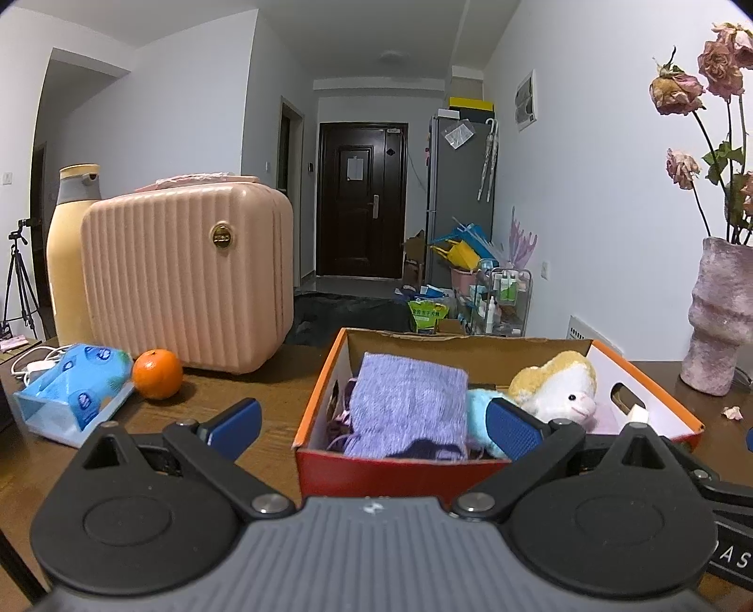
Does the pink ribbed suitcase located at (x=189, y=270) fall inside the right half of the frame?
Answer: no
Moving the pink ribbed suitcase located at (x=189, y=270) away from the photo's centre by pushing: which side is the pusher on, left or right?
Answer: right
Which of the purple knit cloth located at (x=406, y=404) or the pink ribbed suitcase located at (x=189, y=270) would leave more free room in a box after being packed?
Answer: the purple knit cloth
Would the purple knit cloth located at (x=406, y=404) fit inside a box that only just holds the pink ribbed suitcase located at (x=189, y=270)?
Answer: yes
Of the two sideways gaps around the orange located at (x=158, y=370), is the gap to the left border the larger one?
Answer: no
